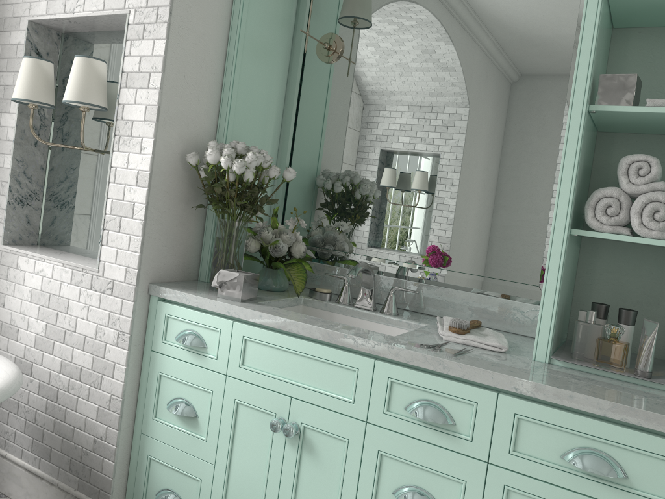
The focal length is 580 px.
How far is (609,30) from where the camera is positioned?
2.17 meters

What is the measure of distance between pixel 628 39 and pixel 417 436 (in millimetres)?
1683

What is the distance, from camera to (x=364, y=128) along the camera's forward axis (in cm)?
275

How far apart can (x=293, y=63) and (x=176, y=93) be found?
0.76 meters

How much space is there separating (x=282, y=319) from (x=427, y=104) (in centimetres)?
120

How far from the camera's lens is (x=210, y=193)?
2.42 m

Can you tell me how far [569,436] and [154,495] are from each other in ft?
5.46

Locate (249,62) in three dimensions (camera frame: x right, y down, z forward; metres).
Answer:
(-0.39, -0.76, 2.69)

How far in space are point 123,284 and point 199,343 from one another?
43cm

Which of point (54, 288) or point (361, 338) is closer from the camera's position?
point (361, 338)

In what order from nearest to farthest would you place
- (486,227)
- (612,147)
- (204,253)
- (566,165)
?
(566,165)
(612,147)
(486,227)
(204,253)

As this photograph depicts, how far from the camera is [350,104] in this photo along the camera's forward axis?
2793mm

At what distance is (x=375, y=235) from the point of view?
2705 millimetres

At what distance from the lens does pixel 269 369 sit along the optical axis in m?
2.11

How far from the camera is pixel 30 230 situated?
2.91 m

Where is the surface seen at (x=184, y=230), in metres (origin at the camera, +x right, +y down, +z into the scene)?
(-0.65, 0.02, 2.54)

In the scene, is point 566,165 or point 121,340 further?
point 121,340

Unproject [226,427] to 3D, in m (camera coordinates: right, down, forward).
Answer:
(-0.40, 0.77, 2.19)

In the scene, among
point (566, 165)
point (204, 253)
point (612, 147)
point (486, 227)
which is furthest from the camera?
point (204, 253)

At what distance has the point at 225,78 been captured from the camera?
2.62 metres

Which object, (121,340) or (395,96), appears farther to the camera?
(395,96)

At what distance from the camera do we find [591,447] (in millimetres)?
1579

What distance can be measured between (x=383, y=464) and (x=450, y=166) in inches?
50.5
